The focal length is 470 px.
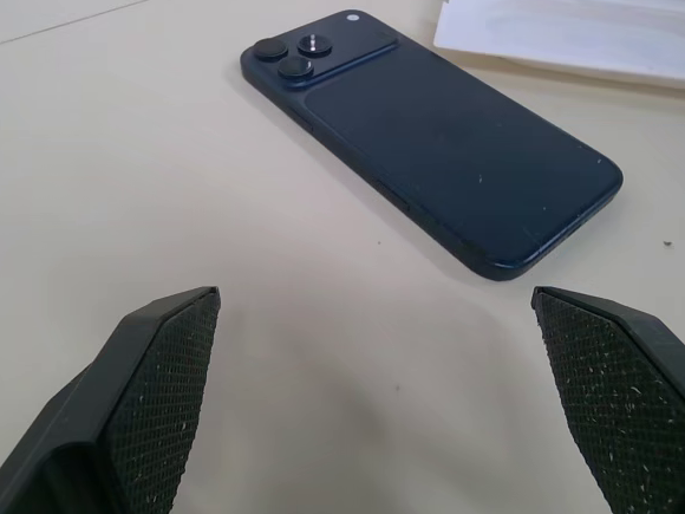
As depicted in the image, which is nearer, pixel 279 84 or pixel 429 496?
pixel 429 496

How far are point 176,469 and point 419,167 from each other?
12.5 cm

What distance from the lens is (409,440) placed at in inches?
4.45

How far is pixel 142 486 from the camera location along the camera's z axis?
0.063 m

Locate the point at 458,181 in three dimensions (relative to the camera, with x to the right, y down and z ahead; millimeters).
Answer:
(40, -26, 161)

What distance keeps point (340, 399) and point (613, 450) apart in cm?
6.4

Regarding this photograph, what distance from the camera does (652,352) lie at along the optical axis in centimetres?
6.8

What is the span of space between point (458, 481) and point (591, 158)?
12.8 cm

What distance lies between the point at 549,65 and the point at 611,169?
0.081 meters

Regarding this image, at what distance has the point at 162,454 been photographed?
0.069m

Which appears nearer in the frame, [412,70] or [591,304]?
[591,304]

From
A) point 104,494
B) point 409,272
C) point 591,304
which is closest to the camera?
point 104,494

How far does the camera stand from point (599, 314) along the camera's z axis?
80mm

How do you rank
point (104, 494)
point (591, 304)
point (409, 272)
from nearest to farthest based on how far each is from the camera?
point (104, 494) < point (591, 304) < point (409, 272)

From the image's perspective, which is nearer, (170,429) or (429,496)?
(170,429)

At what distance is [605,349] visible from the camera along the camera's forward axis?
0.077 m

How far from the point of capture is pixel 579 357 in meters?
0.085

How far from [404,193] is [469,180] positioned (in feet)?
0.080

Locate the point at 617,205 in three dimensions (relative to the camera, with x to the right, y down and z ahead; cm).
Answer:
(10.5, -2.0, 17.8)

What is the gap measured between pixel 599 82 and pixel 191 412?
0.237 meters

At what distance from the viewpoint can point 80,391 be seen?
60 mm

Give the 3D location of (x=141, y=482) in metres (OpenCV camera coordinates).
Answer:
(-0.028, 0.031, 0.062)

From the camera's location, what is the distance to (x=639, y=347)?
69 mm
